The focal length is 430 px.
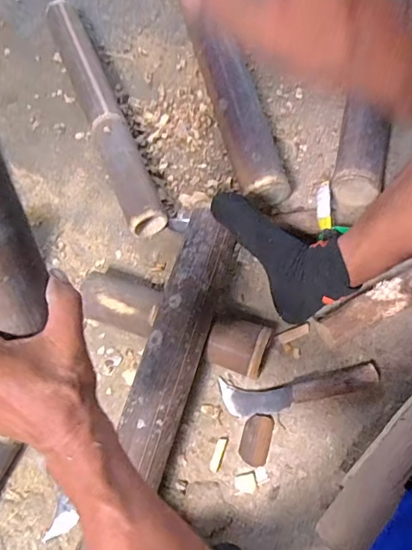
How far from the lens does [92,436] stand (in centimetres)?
30.3

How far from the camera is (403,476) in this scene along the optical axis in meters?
0.456

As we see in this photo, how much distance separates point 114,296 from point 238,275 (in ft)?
0.680

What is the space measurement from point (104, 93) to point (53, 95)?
13.3 centimetres

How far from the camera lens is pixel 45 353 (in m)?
0.310

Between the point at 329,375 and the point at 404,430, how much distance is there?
0.541ft

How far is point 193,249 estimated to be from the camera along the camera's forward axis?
0.614 m

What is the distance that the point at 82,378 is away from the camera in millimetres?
321

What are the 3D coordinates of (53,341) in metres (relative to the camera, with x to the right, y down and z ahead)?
(-0.110, 0.049, 0.314)

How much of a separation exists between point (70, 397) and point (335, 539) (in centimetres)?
34.8

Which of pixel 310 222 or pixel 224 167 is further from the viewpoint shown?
pixel 224 167

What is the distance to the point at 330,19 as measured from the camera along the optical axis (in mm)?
232

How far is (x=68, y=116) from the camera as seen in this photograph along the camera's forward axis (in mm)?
875

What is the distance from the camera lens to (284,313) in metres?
0.641

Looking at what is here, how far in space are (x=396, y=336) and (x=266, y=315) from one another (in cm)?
21.0

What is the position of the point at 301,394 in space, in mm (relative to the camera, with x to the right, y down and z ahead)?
(145, 181, 624)

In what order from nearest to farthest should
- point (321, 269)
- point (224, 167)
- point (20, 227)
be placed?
1. point (20, 227)
2. point (321, 269)
3. point (224, 167)

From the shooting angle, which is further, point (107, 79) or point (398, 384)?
point (107, 79)

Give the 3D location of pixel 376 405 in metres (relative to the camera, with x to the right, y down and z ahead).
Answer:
(0.260, 0.199, 0.617)

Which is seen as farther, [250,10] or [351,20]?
[250,10]

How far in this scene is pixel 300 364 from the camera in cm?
66.1

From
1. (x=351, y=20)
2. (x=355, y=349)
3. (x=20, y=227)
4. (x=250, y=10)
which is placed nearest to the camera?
(x=351, y=20)

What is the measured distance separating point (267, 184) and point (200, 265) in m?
0.194
